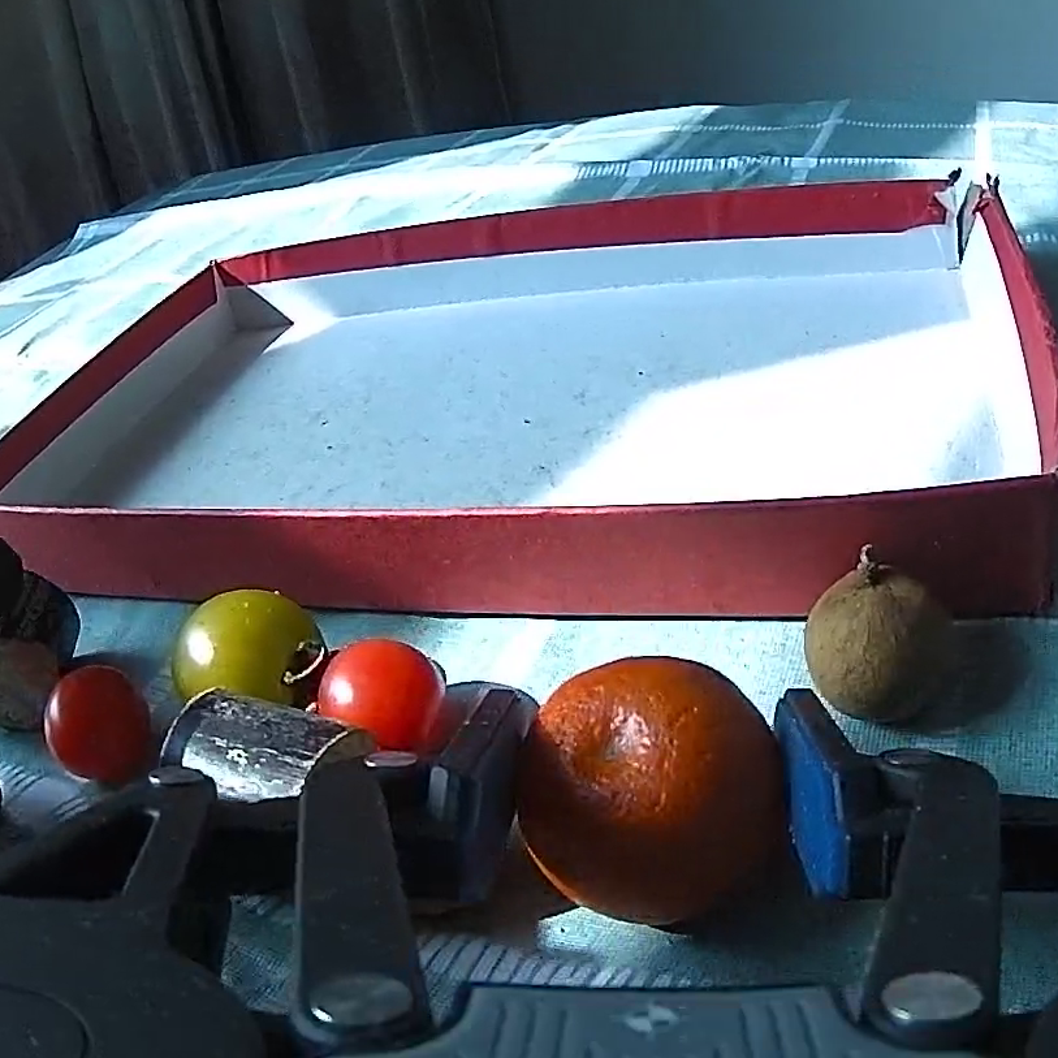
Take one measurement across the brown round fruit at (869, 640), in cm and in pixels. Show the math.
True span ~ 2.8 cm
Opposite edges: (815, 603), (938, 688)
Span in the image = sqrt((938 - 815)**2 + (688 - 603)**2) = 150 px
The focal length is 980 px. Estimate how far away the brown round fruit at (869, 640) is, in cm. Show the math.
Distance = focal length * true span / span in the image = 980 * 2.8 / 150 = 18.3 cm
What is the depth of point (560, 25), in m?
1.27
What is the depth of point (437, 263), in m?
0.38
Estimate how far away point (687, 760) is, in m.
0.12
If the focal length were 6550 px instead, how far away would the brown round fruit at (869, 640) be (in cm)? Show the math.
Distance = focal length * true span / span in the image = 6550 * 2.8 / 150 = 122.3 cm
